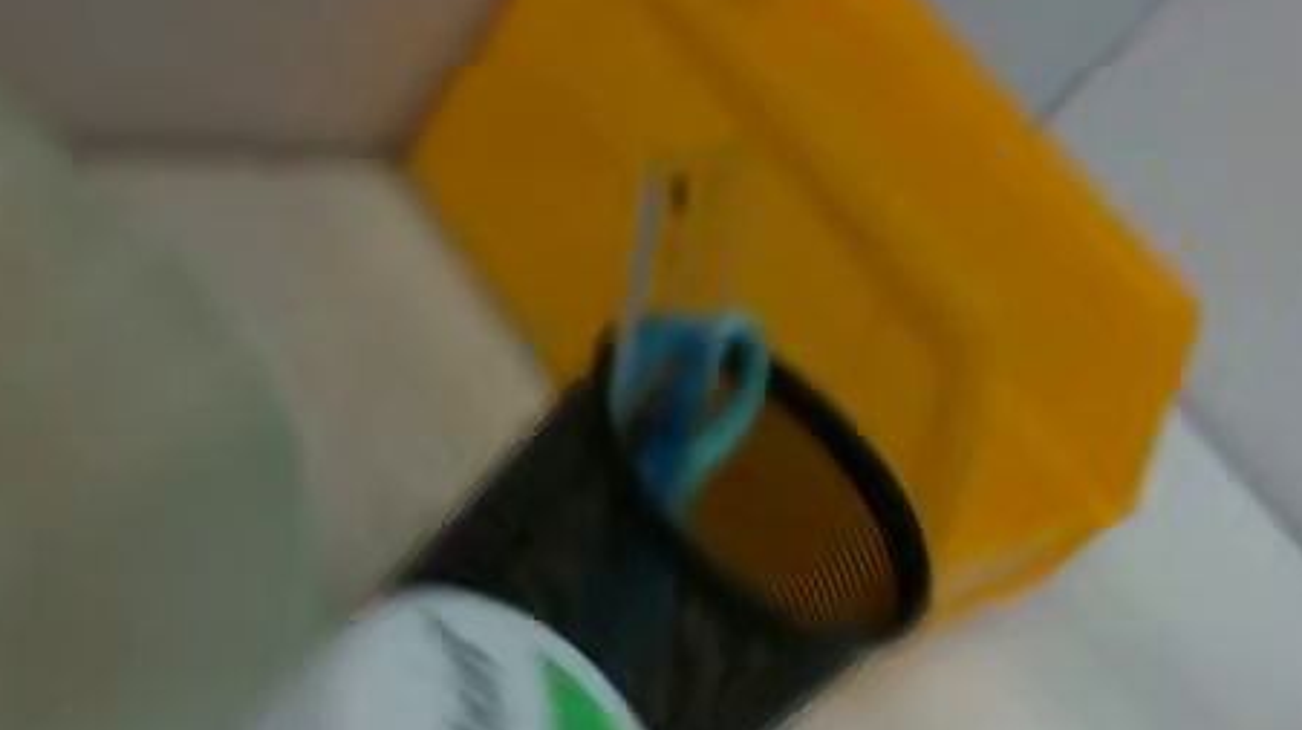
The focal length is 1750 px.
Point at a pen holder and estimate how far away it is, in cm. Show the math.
Pixel: (720, 613)
Edges: (540, 422), (827, 682)
Size in the image = √((827 - 540)² + (682 - 422)²) = 387 px
Physical size ≈ 7.2 cm
Distance from the camera = focal length × physical size / size in the image = 1750 × 7.2 / 387 = 32.6 cm
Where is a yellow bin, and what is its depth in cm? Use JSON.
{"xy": [925, 258], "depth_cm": 42.4}
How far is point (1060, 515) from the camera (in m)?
0.517
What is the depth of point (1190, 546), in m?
0.716
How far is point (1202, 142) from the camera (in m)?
0.816
